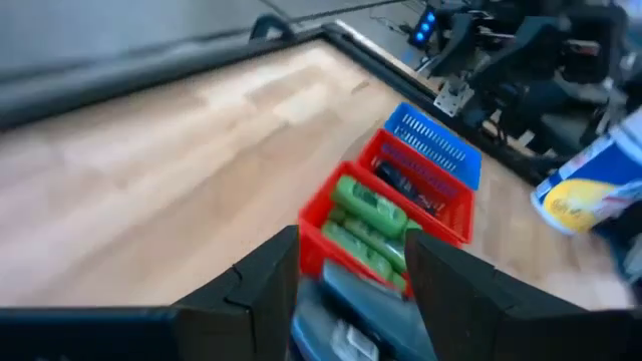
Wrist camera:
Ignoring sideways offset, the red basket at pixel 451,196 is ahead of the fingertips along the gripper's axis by thirty-two centimetres.
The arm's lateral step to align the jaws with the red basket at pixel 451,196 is sixteen centimetres right.
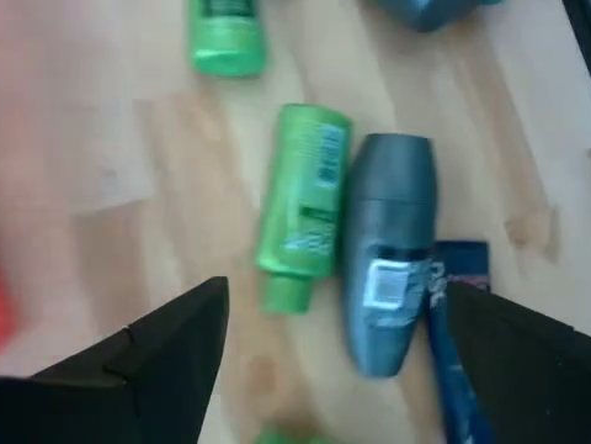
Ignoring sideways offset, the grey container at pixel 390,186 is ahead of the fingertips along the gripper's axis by nine centimetres.
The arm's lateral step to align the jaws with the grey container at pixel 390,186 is three centimetres right.
